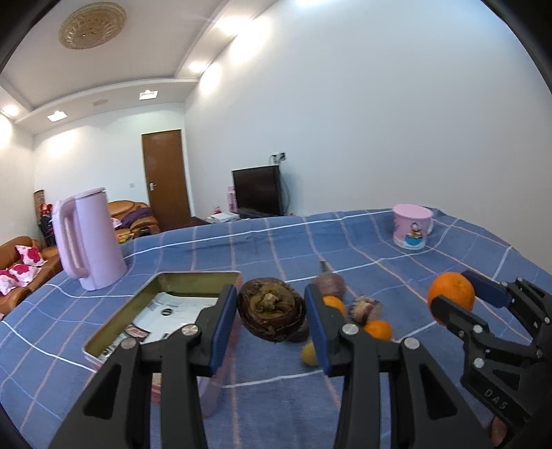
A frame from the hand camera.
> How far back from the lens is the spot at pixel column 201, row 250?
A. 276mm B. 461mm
B.
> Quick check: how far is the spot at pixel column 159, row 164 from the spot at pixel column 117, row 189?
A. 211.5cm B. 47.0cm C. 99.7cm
C.
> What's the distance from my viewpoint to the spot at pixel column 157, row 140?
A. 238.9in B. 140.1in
B.
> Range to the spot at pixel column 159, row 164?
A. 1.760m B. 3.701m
B.
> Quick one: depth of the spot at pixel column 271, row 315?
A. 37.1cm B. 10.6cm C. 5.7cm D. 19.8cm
B.
